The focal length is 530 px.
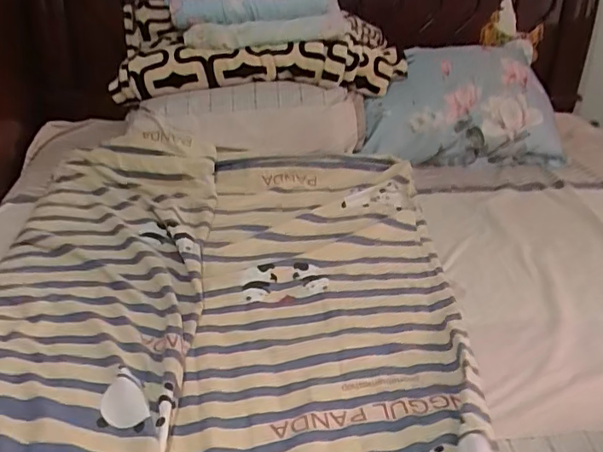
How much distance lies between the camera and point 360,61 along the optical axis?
4.281 feet

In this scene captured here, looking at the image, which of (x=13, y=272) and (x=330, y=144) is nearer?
(x=13, y=272)

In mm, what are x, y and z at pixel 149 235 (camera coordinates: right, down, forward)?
(-310, 20, 1090)

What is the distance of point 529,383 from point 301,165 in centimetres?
69.8

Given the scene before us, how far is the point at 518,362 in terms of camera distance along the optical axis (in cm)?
88.9

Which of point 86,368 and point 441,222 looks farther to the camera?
point 441,222

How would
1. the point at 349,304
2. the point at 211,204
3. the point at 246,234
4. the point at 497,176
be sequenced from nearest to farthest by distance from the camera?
the point at 349,304 → the point at 246,234 → the point at 211,204 → the point at 497,176

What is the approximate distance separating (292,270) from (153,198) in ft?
1.246

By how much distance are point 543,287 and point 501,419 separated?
0.328m

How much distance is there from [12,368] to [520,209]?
1065 millimetres

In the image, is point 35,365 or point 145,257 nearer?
point 35,365

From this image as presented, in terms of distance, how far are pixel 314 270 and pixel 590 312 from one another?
0.510 metres

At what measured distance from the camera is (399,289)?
1004 millimetres

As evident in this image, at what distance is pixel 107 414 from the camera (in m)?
0.751

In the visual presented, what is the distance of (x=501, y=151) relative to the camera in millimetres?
1392

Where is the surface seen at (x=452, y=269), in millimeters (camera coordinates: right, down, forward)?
(304, 87, 1076)

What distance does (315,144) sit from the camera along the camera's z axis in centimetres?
132.5

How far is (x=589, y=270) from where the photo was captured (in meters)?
1.050

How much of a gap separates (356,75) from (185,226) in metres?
0.574

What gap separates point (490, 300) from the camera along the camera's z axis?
3.310ft

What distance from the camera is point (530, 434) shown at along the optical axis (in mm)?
794

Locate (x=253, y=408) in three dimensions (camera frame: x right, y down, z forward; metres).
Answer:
(-0.070, 0.268, 0.786)

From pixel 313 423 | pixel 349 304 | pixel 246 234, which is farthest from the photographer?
pixel 246 234
